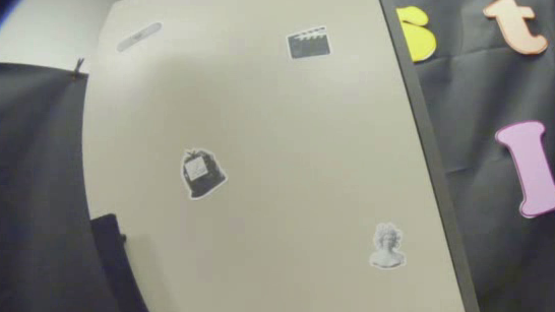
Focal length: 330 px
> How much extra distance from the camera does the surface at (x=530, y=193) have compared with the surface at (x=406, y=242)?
Around 491 mm
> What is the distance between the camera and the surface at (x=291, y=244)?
Around 297 mm
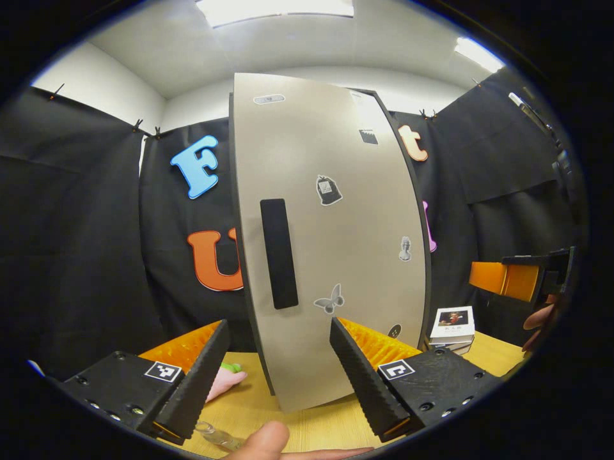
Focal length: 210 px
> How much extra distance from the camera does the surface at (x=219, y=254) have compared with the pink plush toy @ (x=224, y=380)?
Around 343 mm
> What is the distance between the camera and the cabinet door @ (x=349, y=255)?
Around 343 mm
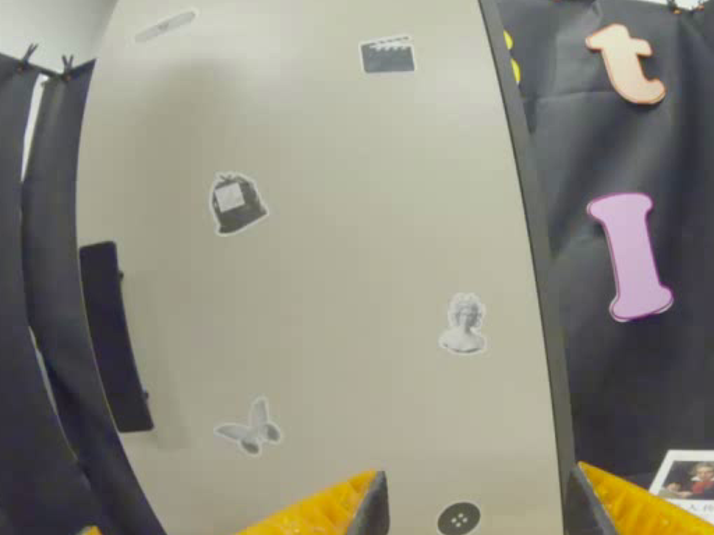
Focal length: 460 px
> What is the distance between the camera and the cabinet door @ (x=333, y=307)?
Around 304 mm
